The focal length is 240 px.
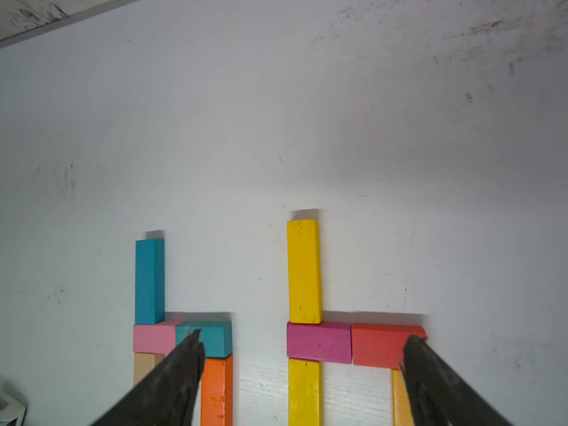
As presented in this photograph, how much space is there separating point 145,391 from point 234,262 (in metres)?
0.198

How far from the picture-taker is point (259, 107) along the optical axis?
28.0 centimetres

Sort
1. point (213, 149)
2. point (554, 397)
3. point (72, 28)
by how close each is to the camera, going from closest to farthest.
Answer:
1. point (554, 397)
2. point (213, 149)
3. point (72, 28)

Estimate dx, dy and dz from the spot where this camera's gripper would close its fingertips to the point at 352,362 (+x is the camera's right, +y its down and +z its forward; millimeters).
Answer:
(52, 72, 115)

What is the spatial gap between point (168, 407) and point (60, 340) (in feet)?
1.235

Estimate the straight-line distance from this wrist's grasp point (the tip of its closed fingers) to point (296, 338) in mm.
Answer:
141

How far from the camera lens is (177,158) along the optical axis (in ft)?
1.004

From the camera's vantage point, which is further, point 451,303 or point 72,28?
point 72,28

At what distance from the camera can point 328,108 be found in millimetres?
255

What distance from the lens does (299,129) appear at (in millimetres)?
262

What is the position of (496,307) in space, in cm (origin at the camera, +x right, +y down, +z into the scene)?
(17.8, 7.4, 19.2)

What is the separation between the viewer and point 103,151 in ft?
1.135

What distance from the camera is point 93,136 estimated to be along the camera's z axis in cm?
35.5

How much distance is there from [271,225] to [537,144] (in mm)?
249

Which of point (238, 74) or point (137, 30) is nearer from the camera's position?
point (238, 74)

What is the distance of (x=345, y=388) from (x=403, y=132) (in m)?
0.234

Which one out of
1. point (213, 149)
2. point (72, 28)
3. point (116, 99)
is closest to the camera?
point (213, 149)

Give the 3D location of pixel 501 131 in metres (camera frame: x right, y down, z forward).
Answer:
(0.195, -0.068, 0.205)

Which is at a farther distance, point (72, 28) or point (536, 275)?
point (72, 28)

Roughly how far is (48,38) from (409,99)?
0.576m

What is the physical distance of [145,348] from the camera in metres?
0.272

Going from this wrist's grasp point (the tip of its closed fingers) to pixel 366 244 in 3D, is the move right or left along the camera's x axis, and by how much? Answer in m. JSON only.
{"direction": "right", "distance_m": 0.071}

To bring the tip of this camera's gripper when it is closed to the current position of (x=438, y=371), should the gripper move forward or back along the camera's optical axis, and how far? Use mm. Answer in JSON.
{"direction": "back", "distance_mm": 21}

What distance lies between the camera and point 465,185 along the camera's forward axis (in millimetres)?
208

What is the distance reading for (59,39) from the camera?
40.7cm

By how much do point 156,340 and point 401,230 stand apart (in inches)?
11.04

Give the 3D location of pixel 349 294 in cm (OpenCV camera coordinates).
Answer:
(6.4, 7.3, 22.7)
